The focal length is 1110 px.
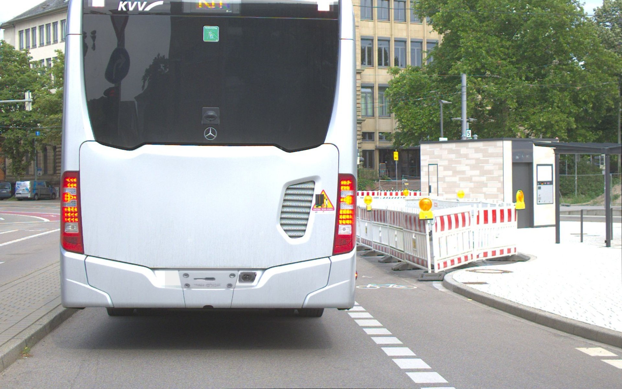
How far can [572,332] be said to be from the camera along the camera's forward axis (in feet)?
37.4

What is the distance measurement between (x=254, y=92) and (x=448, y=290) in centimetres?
763

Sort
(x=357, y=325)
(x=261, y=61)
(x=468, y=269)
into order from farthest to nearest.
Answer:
(x=468, y=269) → (x=357, y=325) → (x=261, y=61)

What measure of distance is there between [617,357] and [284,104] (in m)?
3.68

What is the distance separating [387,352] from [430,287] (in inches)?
261

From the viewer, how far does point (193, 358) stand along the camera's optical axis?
9.52 m

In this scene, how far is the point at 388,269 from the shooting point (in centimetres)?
2011

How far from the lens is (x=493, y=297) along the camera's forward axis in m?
14.2

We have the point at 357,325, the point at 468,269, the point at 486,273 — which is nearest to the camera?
the point at 357,325

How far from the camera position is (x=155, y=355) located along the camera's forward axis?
9627 mm

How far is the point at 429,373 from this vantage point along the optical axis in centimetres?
892

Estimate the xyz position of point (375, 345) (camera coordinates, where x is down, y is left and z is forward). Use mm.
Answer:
(1436, -625, 10366)

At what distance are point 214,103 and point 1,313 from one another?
4.20 meters

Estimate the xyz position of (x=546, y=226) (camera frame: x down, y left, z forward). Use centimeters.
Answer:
(114, -768, 3591)

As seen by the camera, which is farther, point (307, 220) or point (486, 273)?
point (486, 273)

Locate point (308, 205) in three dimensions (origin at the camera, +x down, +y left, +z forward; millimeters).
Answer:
(121, 4, 9270)

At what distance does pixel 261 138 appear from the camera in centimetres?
915

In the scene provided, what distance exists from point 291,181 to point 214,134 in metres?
0.74

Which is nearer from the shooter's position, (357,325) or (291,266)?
(291,266)

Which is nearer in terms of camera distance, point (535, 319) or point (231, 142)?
point (231, 142)

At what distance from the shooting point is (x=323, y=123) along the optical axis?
9.21 m

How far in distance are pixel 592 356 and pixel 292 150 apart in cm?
326

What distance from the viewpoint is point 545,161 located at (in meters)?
35.8
